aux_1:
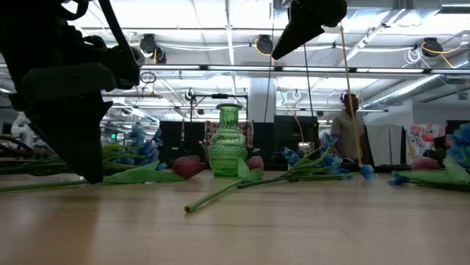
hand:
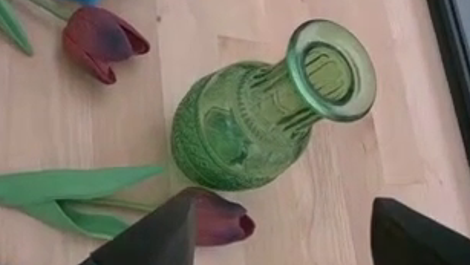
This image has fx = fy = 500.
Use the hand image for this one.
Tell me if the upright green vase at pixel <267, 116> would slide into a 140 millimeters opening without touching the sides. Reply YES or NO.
YES.
